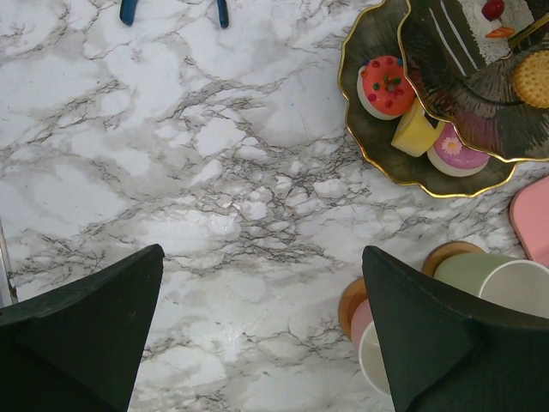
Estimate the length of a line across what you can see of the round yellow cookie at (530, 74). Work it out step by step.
Actual size: about 4.1 cm
Edge pixels: (530, 55), (530, 105)
Size in pixels = 105 - 55 = 50 px
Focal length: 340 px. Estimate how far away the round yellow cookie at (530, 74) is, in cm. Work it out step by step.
Depth = focal length * actual size / size in pixels = 340 * 4.1 / 50 = 27.9 cm
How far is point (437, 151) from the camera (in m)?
0.365
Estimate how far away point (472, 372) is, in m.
0.067
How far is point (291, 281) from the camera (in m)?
0.399
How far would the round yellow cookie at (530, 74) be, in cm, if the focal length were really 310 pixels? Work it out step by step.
Depth = focal length * actual size / size in pixels = 310 * 4.1 / 50 = 25.4 cm
